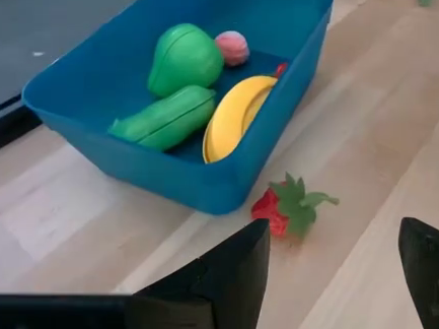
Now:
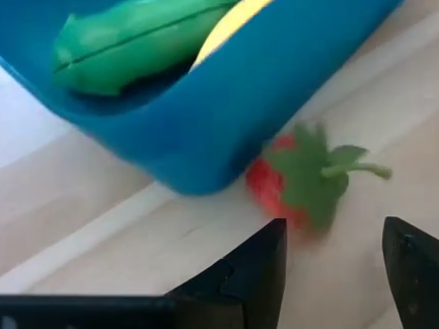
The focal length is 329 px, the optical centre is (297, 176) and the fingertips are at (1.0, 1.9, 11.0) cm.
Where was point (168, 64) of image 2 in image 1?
[185, 136]
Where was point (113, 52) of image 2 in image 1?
[152, 136]
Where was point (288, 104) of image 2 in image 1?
[268, 148]
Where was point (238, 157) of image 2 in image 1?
[248, 185]
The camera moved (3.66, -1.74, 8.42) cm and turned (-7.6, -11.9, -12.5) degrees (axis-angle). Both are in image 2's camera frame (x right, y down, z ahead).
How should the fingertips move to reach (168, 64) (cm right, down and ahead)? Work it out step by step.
Match in image 1: (185, 136)
Lens distortion: small
With the camera's turn undone = (185, 136) rotated by (7.6, 11.9, 12.5) degrees = (270, 78)
Parallax in x = 270 − 168 = 102 px
Pixels from centre = 270 − 297 = -27 px
Depth = (focal length × move right − pixels from centre × move ahead) ÷ parallax = (329 × 3.66 − (-27) × 8.42) ÷ 102 = (1204.14 − (-227.34)) ÷ 102 = 1431.48 ÷ 102 = 14.0 cm
Right of the camera = (x − centre x) × depth ÷ focal length = (168 − 297) × 14.0 ÷ 329 = -5.5 cm
Down from the camera = (y − centre y) × depth ÷ focal length = (64 − 176) × 14.0 ÷ 329 = -4.8 cm
Offset = (right, down, depth) − fingertips = (-5.5, -4.8, 14.0) − (1.0, 1.9, 11.0) = (-6.5, -6.7, 3.0) cm
Would the fingertips close on that exact spot? no
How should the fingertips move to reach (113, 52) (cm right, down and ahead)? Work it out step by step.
Match in image 1: (152, 136)
Lens distortion: small
With the camera's turn undone = (152, 136) rotated by (7.6, 11.9, 12.5) degrees = (240, 72)
Parallax in x = 240 − 113 = 127 px
Pixels from centre = 240 − 297 = -57 px
Depth = (focal length × move right − pixels from centre × move ahead) ÷ parallax = (329 × 3.66 − (-57) × 8.42) ÷ 127 = (1204.14 − (-479.94)) ÷ 127 = 1684.08 ÷ 127 = 13.3 cm
Right of the camera = (x − centre x) × depth ÷ focal length = (113 − 297) × 13.3 ÷ 329 = -7.4 cm
Down from the camera = (y − centre y) × depth ÷ focal length = (52 − 176) × 13.3 ÷ 329 = -5.0 cm
Offset = (right, down, depth) − fingertips = (-7.4, -5.0, 13.3) − (1.0, 1.9, 11.0) = (-8.4, -6.9, 2.3) cm
Would the fingertips close on that exact spot? no
